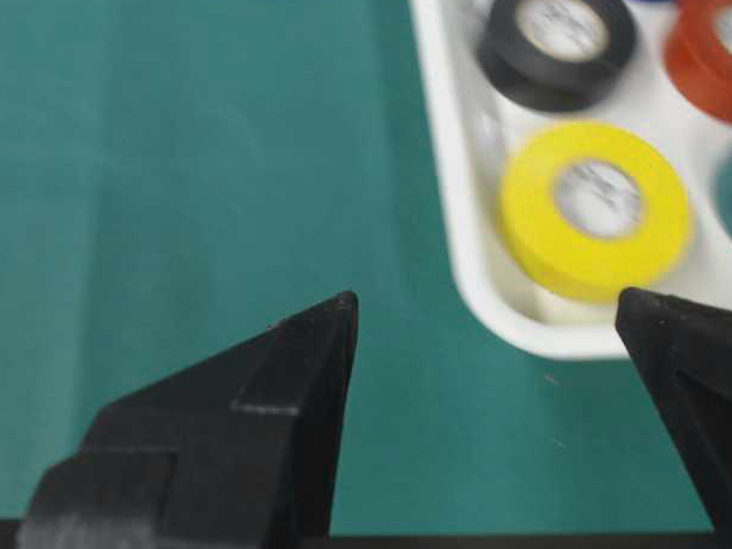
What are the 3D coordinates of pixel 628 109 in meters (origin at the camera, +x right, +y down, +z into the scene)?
(0.120, -0.076, 0.359)

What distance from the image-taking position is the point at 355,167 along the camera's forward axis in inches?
13.10

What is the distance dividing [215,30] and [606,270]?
0.204 metres

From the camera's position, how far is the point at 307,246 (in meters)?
0.314

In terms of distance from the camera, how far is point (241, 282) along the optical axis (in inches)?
11.98

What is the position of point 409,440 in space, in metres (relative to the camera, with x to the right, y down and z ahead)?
(0.016, 0.060, 0.283)

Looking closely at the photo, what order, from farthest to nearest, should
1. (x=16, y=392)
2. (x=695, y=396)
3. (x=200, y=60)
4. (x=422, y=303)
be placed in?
(x=200, y=60) → (x=422, y=303) → (x=16, y=392) → (x=695, y=396)

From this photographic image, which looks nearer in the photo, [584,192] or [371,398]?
[371,398]

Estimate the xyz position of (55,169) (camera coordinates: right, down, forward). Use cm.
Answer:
(-12.7, -4.3, 31.8)

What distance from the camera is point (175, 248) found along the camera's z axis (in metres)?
0.308

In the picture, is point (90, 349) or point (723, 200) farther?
point (723, 200)

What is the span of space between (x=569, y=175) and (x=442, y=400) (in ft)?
0.359

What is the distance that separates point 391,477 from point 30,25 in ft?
0.832

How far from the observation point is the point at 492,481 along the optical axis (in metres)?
0.279

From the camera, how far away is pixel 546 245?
30.0 centimetres

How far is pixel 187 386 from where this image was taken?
0.097 meters

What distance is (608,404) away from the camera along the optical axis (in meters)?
0.297

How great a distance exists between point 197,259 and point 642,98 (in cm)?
21.6

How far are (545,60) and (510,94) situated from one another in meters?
0.021

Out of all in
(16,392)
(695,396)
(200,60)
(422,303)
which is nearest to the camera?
(695,396)

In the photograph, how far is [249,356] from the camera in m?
0.109

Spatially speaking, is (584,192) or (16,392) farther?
(584,192)

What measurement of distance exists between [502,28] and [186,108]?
144 mm
